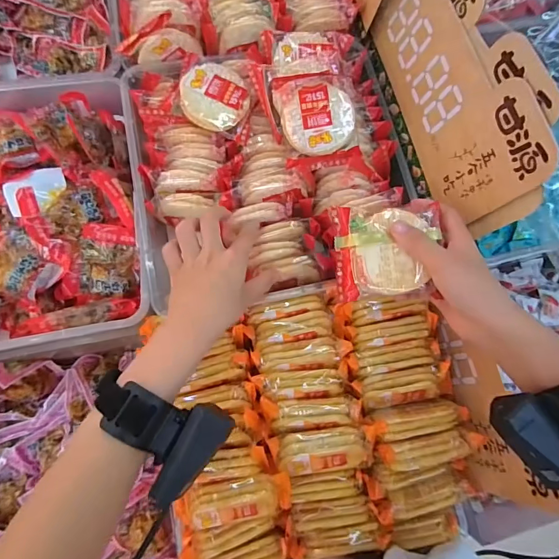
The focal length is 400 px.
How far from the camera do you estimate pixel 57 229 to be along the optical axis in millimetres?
441

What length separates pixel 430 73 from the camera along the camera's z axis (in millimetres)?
409

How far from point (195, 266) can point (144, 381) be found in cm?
11.0

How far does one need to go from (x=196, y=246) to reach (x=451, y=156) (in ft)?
0.897

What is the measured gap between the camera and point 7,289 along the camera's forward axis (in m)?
0.420

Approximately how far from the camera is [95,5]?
0.491 m

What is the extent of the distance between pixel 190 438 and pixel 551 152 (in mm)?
359

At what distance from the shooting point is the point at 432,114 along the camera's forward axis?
417mm

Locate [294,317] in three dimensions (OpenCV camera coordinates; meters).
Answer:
(0.016, 0.038, 0.421)

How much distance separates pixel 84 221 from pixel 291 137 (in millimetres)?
249

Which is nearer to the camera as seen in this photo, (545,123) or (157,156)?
(545,123)

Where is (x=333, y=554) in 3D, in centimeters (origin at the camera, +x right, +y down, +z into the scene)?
(5.2, 26.0, 40.5)

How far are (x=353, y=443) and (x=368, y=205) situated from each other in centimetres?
23.6

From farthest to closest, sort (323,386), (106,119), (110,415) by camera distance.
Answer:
1. (106,119)
2. (323,386)
3. (110,415)

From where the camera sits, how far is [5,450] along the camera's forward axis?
485 mm

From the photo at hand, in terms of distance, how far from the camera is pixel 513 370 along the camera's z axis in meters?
0.320

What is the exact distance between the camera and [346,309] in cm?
41.4

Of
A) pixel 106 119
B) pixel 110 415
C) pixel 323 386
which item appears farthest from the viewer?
pixel 106 119

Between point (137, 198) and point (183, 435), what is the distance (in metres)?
0.243

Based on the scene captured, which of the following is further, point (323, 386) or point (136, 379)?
point (323, 386)

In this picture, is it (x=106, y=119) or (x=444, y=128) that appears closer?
(x=444, y=128)

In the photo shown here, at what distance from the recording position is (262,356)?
16.17 inches

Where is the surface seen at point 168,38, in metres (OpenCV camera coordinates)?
(-0.126, -0.275, 0.435)
